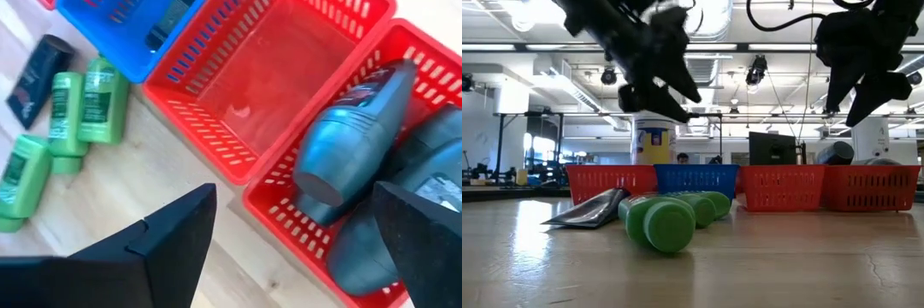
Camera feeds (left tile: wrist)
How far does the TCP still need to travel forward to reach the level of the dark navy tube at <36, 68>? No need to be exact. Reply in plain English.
About 20 centimeters along the axis.
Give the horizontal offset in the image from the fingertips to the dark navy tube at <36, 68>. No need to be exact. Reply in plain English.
Roughly 25 centimeters to the left for the dark navy tube at <36, 68>.
